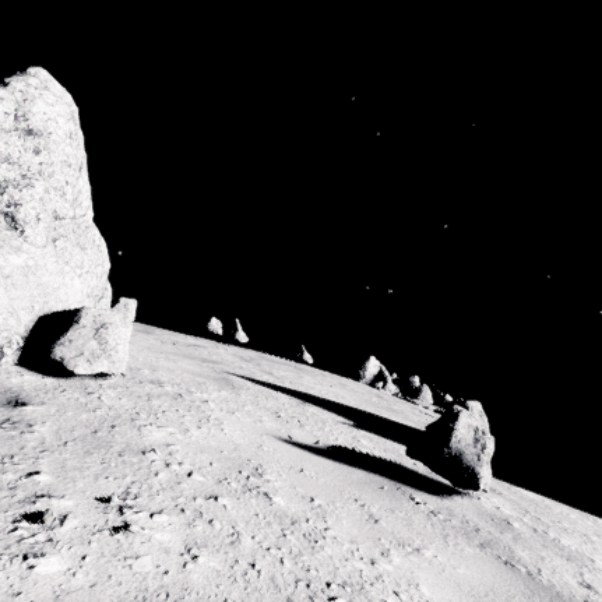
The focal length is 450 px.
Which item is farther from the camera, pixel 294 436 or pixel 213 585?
pixel 294 436

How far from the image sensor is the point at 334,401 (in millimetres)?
7258

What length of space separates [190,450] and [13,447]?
37.8 inches

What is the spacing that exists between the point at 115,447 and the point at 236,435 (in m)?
1.13

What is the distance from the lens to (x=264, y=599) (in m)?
1.48

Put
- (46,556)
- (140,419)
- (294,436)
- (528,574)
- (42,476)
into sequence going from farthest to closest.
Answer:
(294,436) → (140,419) → (528,574) → (42,476) → (46,556)

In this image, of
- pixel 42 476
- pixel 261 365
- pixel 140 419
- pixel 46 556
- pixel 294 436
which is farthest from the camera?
pixel 261 365

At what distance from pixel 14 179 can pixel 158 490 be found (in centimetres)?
274

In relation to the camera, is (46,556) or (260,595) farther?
(260,595)

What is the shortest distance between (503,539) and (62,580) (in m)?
2.67

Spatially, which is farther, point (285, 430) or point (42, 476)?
point (285, 430)

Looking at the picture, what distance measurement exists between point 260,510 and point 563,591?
165 cm

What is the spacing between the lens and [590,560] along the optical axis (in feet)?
10.0

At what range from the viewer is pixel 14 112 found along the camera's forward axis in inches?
133

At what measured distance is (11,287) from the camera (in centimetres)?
342

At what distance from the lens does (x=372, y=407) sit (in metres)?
8.58

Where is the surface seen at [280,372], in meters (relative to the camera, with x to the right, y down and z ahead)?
(-0.44, 1.51, 9.40)

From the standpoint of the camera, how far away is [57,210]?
3813 millimetres

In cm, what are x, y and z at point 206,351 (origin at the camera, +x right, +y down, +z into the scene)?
(-192, 103, 903)

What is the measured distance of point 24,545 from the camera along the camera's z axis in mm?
1371

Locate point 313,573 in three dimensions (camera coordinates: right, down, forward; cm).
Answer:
(5, 106, 175)

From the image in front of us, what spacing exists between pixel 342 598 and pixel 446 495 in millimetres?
2219

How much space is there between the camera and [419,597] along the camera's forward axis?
1817 mm
